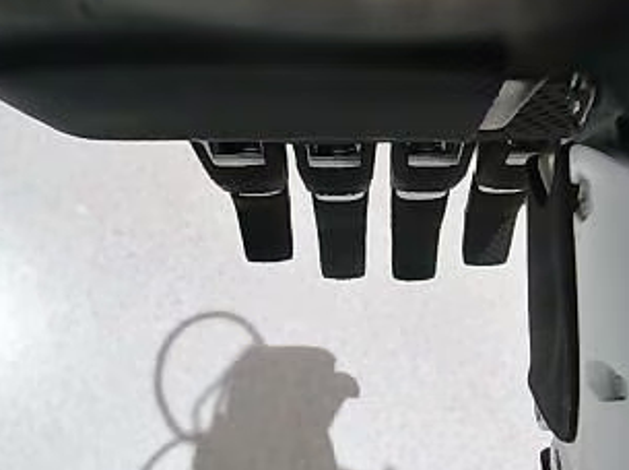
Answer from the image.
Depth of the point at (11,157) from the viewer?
62.8 centimeters
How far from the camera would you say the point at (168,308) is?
58.3 centimeters
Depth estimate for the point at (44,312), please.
57.2 centimeters
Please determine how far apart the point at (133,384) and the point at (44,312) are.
9.5 centimeters
